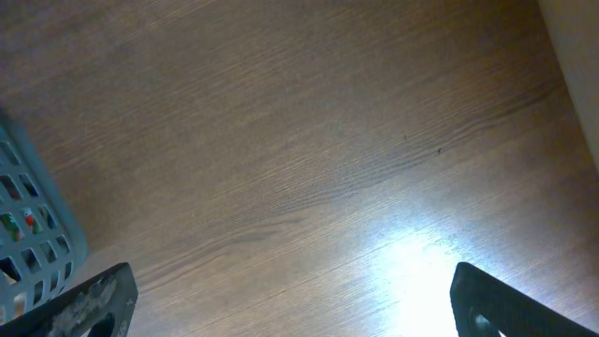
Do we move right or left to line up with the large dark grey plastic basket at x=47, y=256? Left.
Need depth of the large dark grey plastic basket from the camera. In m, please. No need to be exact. 0.29 metres.
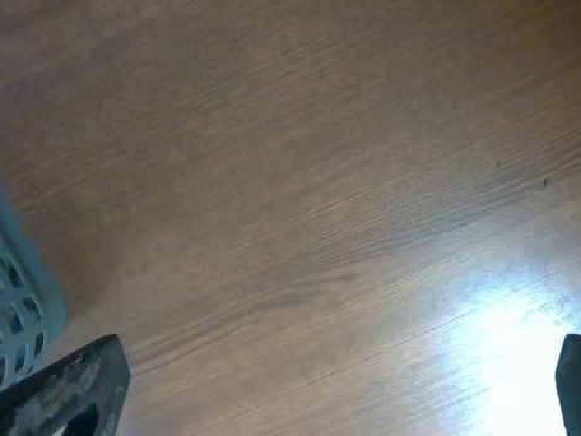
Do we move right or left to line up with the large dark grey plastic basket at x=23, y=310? Left.
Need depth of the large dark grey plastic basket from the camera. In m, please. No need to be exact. 0.30 metres.
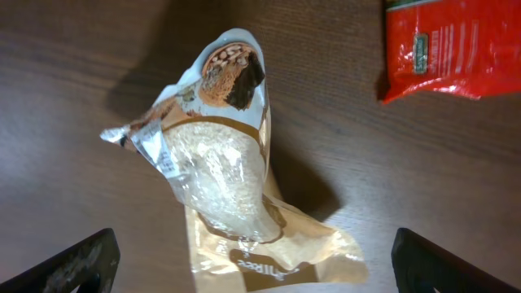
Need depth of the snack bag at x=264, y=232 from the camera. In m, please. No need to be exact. 0.16 metres.
